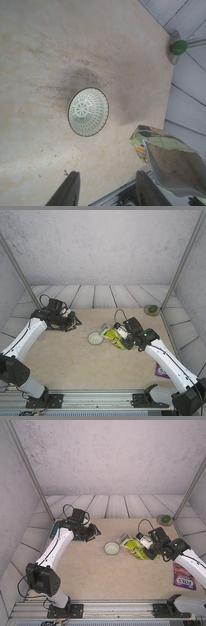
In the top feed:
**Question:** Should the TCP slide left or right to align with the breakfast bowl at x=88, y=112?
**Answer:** left

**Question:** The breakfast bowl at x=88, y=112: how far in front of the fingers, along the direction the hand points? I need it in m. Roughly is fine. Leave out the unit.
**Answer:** 0.23

